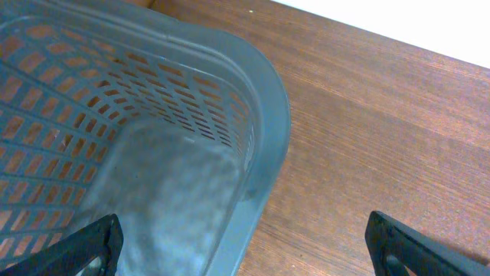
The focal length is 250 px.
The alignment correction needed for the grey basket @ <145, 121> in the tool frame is 0.174 m left and 0.091 m down.
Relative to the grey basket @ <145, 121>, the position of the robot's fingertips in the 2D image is lower.
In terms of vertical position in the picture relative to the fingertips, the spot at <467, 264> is further down.
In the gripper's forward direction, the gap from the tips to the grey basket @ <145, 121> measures 0.330 m.
